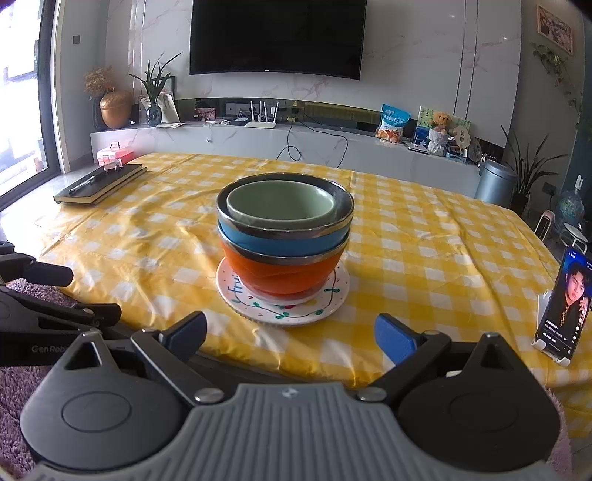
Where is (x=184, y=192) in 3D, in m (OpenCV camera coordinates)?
(-0.222, -0.118, 0.538)

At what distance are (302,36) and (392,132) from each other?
0.897m

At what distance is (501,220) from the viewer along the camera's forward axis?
56.7cm

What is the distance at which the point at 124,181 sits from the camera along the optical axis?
565 mm

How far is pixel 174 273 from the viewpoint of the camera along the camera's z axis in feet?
1.089

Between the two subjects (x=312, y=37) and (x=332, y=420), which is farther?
(x=312, y=37)

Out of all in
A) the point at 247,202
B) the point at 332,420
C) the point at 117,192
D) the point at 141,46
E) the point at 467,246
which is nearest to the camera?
the point at 332,420

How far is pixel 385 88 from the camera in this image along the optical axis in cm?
160.0

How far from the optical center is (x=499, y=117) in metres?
1.453

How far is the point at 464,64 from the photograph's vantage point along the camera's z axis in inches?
52.36

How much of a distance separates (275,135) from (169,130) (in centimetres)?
83.5

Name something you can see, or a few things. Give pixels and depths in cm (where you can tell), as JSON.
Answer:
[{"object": "green bowl", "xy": [281, 204], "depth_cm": 28.6}, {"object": "blue bowl", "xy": [274, 241], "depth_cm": 21.8}, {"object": "orange bowl", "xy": [281, 274], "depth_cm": 23.9}, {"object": "stand", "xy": [562, 362]}, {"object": "white plate", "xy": [285, 311], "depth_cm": 27.6}, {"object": "pen", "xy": [83, 184], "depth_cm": 49.8}]

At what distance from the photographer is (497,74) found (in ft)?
4.194

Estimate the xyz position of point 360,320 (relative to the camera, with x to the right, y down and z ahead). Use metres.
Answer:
(0.076, 0.078, 0.289)

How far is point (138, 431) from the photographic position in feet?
0.131

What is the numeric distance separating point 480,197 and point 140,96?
2.791 metres

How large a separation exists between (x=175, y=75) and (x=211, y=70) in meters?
0.397

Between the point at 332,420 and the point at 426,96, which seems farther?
the point at 426,96
